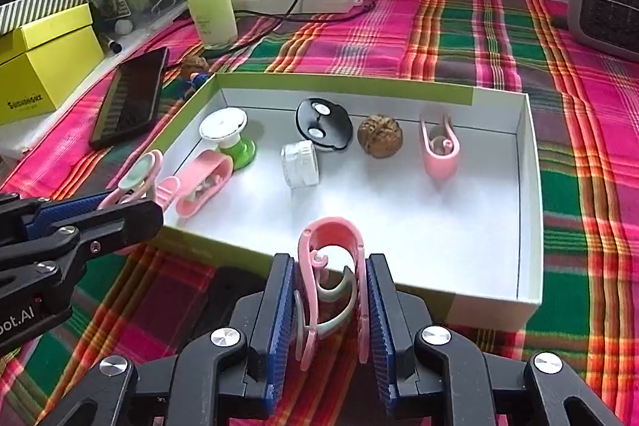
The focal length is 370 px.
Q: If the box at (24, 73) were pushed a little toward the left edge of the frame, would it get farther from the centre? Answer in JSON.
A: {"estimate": "yes"}
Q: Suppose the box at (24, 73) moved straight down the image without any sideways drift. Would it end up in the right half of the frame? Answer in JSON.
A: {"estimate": "no"}
